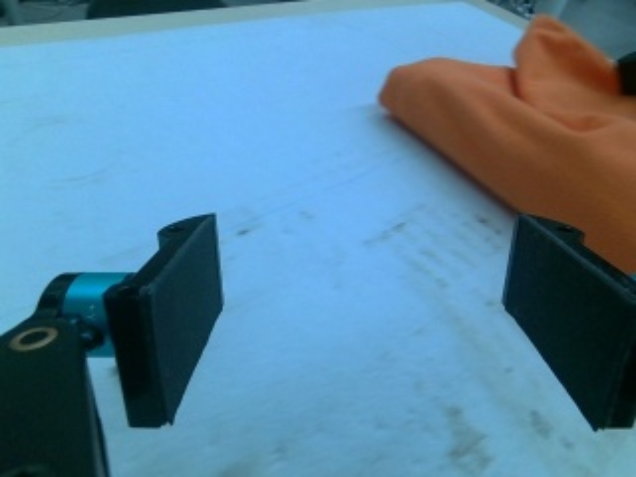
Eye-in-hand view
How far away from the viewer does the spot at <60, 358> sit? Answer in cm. 6.1 cm.
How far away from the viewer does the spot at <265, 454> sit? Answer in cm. 13.2 cm.
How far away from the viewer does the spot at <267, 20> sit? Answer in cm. 36.5 cm.
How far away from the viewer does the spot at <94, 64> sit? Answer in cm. 27.3 cm.
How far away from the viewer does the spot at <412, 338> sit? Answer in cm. 16.9 cm.
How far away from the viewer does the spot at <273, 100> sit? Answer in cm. 27.8 cm.
